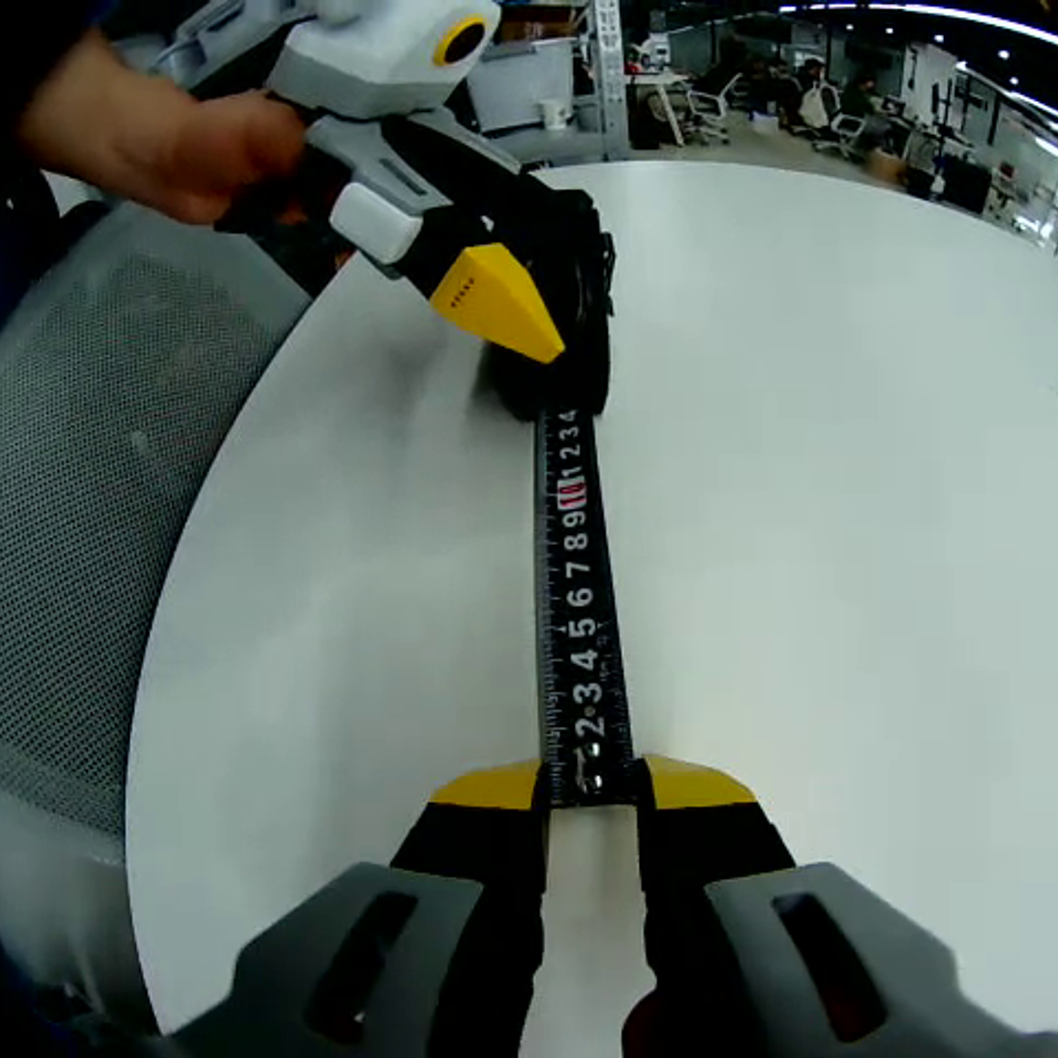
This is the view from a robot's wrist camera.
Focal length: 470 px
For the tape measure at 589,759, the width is 2 cm.
